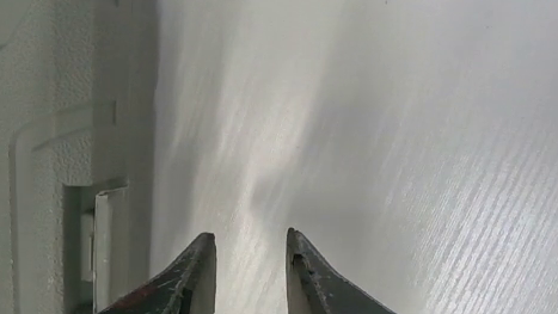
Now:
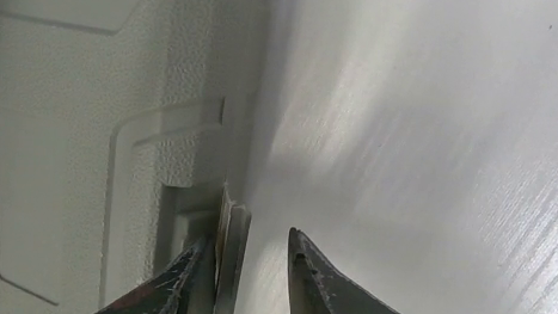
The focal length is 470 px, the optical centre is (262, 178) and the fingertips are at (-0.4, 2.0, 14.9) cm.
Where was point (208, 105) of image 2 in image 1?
[100, 108]
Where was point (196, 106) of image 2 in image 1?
[88, 109]
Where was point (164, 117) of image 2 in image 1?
[58, 121]
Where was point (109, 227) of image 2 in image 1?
[17, 232]
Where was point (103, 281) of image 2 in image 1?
[16, 287]
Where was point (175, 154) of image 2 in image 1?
[72, 155]
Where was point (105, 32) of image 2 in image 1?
out of view
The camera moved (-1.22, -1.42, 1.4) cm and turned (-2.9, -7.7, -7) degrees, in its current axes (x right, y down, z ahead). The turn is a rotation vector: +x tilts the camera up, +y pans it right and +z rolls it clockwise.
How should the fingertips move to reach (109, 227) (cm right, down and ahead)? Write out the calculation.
In image 1: (17, 232)
Lens distortion: small
Corrected for the turn = (17, 232) rotated by (2.9, 7.7, 7) degrees = (90, 181)
Shift in y = 181 − 227 = -46 px
Pixels from centre = 181 − 178 = 3 px
Depth = (focal length × move down − pixels from centre × move ahead) / shift = (470 × (-1.42) − 3 × 1.4) / (-46) = (-667.4 − 4.2) / (-46) = -671.6 / (-46) = 14.6 cm
Right of the camera = (x − centre x) × depth / focal length = (109 − 262) × 14.6 / 470 = -4.8 cm
Down from the camera = (y − centre y) × depth / focal length = (227 − 178) × 14.6 / 470 = 1.5 cm
Offset = (right, down, depth) − fingertips = (-4.8, 1.5, 14.6) − (-0.4, 2.0, 14.9) = (-4.4, -0.5, -0.3) cm
If I closed now, would that point be between the fingertips? maybe
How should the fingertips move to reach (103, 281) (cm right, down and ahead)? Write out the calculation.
In image 1: (16, 287)
Lens distortion: small
Corrected for the turn = (16, 287) rotated by (2.9, 7.7, 7) degrees = (84, 232)
Shift in y = 232 − 281 = -49 px
Pixels from centre = 232 − 178 = 54 px
Depth = (focal length × move down − pixels from centre × move ahead) / shift = (470 × (-1.42) − 54 × 1.4) / (-49) = (-667.4 − 75.6) / (-49) = -743 / (-49) = 15.2 cm
Right of the camera = (x − centre x) × depth / focal length = (103 − 262) × 15.2 / 470 = -5.1 cm
Down from the camera = (y − centre y) × depth / focal length = (281 − 178) × 15.2 / 470 = 3.3 cm
Offset = (right, down, depth) − fingertips = (-5.1, 3.3, 15.2) − (-0.4, 2.0, 14.9) = (-4.7, 1.3, 0.3) cm
If I closed now, would that point be between the fingertips? maybe
